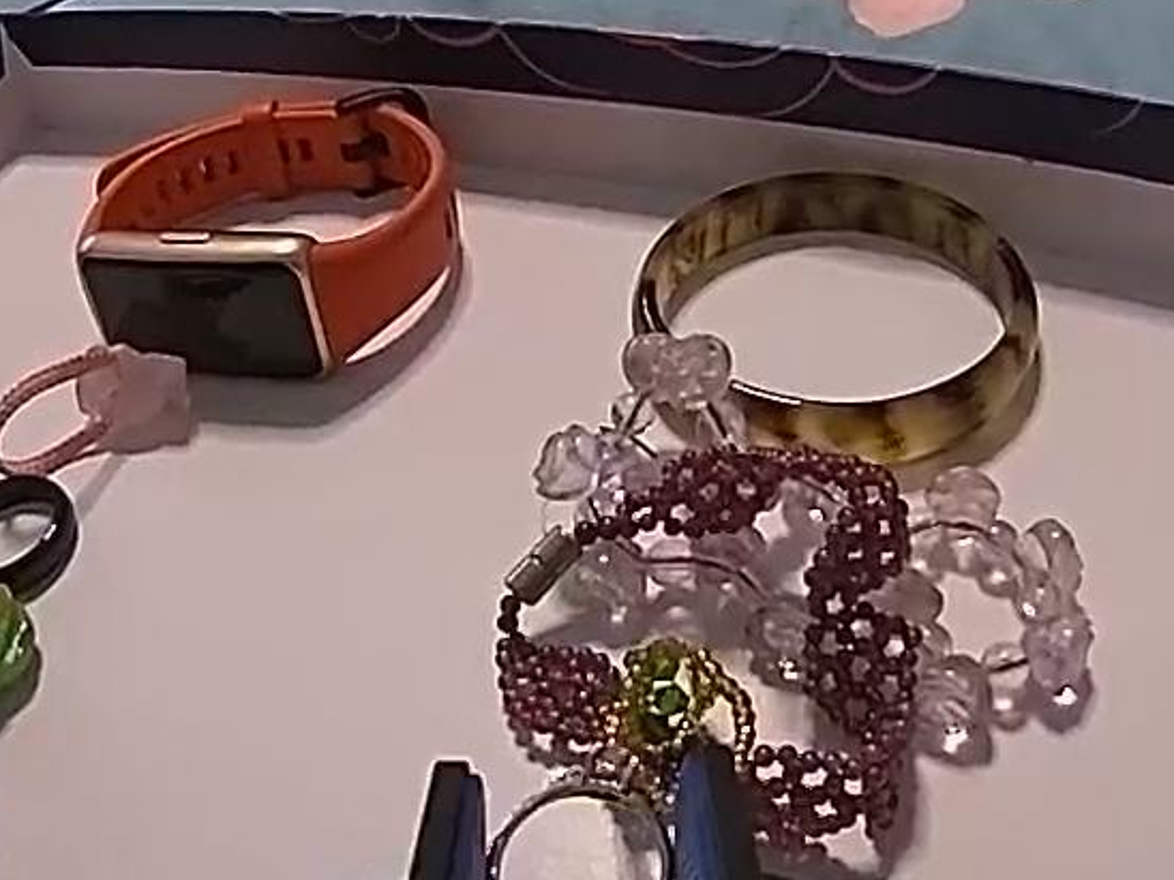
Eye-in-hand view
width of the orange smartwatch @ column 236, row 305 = 6.2 cm.
